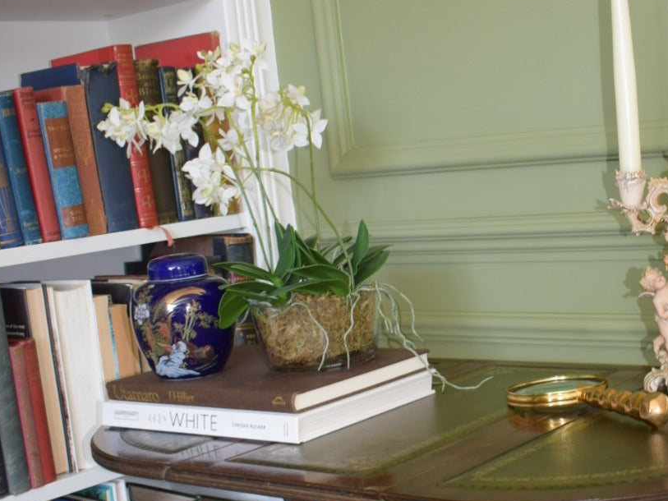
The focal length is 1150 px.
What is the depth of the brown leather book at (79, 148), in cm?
186.2
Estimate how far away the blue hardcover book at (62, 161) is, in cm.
184.4
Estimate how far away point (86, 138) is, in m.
1.89
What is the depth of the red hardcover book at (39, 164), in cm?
181.2
